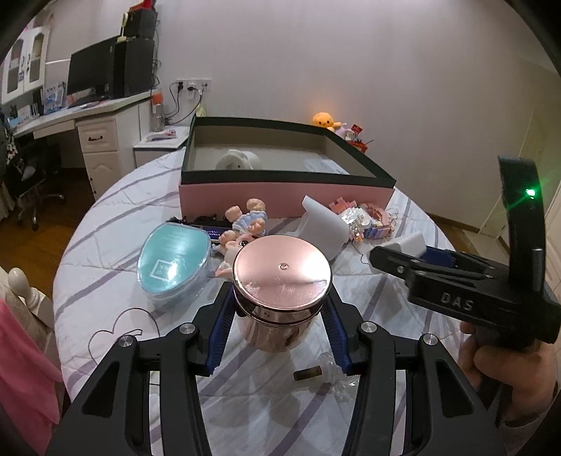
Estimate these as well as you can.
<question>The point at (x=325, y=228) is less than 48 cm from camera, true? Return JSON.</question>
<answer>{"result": true}</answer>
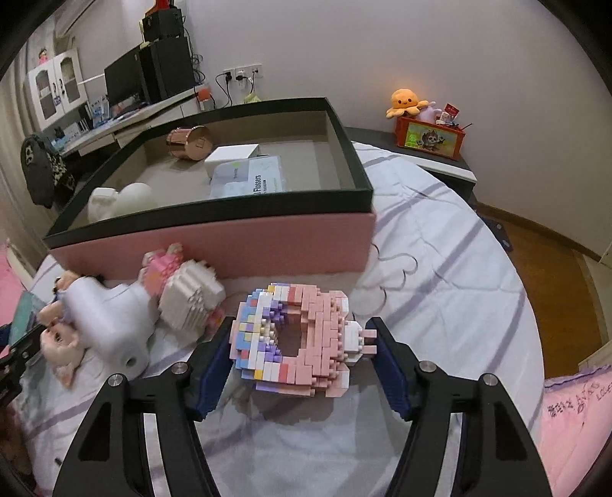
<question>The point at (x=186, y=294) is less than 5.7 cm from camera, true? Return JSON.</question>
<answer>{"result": false}</answer>
